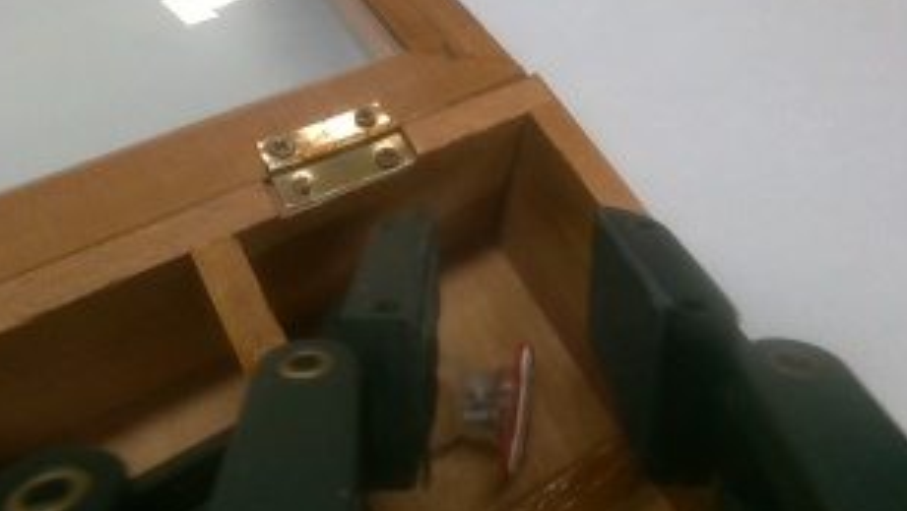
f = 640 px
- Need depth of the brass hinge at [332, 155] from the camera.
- 112 millimetres.
